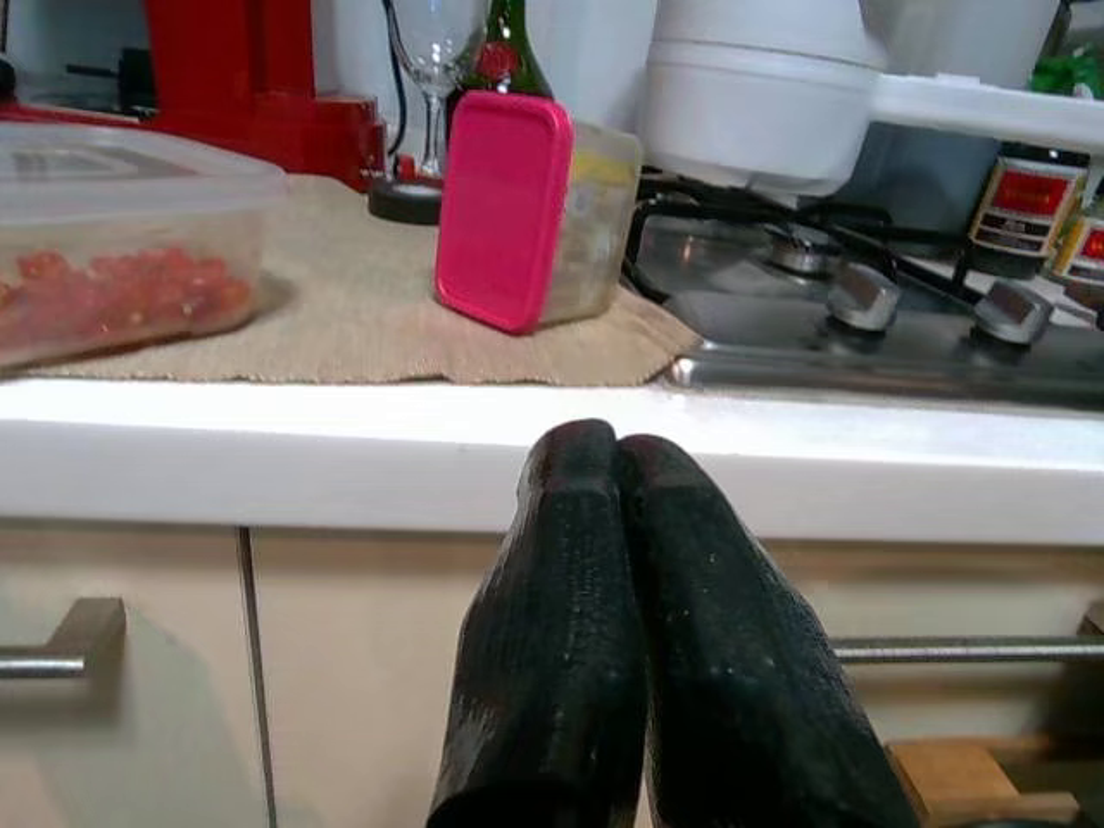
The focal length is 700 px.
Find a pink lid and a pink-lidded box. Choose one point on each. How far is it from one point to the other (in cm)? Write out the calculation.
Pink lid: pixel (511, 145), depth ≈ 28.2 cm
Pink-lidded box: pixel (542, 185), depth ≈ 27.6 cm
Difference across the image ≈ 2.2 cm
Depth difference = 28.2 - 27.6 = 0.6 cm
Total distance = √(difference across the image² + depth difference²) = √(2.2² + 0.6²) = 2.3 cm
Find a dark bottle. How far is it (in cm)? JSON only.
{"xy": [504, 61], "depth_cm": 59.0}
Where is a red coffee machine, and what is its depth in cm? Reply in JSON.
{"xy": [232, 59], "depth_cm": 48.1}
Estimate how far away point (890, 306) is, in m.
0.307
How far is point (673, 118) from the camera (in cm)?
54.7
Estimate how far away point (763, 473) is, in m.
0.240
